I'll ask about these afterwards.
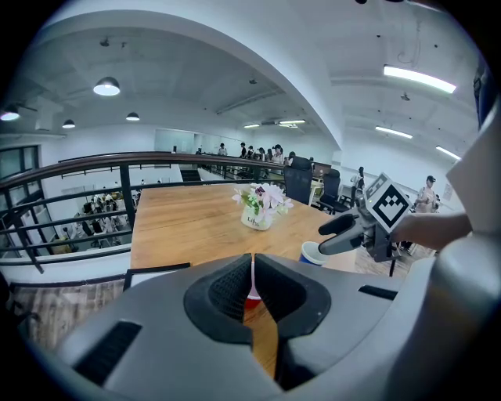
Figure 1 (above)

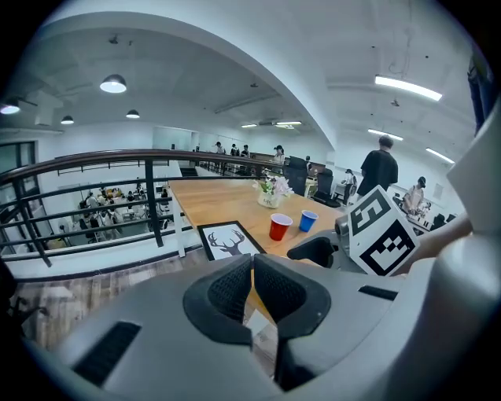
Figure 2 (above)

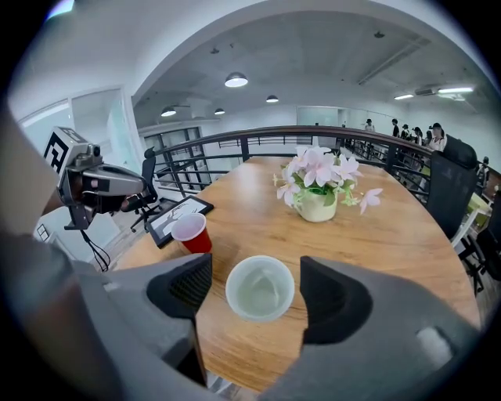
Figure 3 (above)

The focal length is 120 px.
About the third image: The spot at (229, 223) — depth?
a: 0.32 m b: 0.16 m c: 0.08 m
a: 0.32 m
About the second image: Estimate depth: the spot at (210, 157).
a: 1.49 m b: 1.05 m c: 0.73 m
b: 1.05 m
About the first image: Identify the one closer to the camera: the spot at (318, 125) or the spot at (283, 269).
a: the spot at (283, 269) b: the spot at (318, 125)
a: the spot at (283, 269)
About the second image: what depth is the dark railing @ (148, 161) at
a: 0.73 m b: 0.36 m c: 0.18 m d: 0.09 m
a: 0.73 m
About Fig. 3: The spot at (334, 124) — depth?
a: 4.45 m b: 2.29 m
a: 4.45 m
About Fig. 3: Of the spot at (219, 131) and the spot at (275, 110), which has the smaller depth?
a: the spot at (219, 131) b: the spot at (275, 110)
b: the spot at (275, 110)
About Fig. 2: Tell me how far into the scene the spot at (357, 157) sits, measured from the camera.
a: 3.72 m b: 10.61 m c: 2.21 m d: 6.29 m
a: 3.72 m
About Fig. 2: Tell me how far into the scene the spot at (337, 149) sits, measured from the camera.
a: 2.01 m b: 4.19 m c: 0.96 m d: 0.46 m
b: 4.19 m
